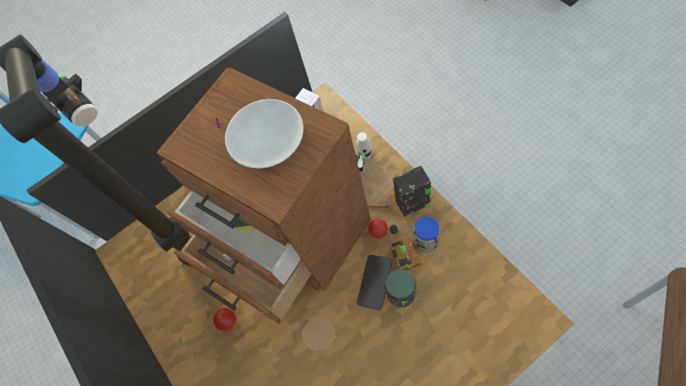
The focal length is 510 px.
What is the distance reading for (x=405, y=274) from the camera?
1.387 metres

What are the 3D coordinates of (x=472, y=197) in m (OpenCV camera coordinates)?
(0.601, 0.023, 2.353)

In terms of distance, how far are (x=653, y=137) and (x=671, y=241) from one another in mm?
510

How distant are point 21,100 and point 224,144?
382 mm

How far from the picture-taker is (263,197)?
1.048 meters

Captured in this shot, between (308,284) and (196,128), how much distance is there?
592 mm

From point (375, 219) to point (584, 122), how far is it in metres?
1.457

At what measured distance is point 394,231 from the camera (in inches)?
60.70

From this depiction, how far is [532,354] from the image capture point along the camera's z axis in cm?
135.5

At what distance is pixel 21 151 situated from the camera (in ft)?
7.372

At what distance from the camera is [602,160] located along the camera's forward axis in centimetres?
234.3

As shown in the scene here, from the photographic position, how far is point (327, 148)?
1.076 meters

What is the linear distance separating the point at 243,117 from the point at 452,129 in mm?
1610

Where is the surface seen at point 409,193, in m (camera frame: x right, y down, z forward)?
(0.187, 0.001, 1.435)

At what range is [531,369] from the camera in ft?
6.605

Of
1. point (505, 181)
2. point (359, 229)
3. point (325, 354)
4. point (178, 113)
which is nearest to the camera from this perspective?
point (325, 354)

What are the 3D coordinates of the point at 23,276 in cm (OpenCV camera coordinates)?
(-157.4, 41.3, 250.3)

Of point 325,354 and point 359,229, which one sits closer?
point 325,354

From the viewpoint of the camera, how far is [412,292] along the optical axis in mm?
1376

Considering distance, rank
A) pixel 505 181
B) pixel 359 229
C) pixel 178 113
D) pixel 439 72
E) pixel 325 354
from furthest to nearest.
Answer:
pixel 439 72
pixel 505 181
pixel 178 113
pixel 359 229
pixel 325 354

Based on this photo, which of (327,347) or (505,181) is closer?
(327,347)

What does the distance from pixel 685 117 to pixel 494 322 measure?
1690 mm
